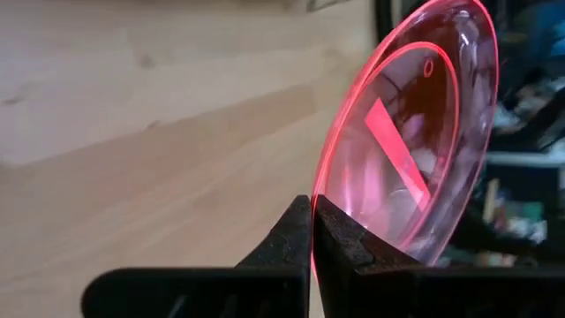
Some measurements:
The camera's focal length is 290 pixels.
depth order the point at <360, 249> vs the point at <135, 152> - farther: The point at <135, 152>.
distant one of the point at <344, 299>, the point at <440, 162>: The point at <440, 162>.
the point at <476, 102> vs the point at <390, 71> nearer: The point at <390, 71>.
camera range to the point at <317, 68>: 0.423 m.
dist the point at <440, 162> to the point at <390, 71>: 0.078 m.
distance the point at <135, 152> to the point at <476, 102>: 0.240 m.
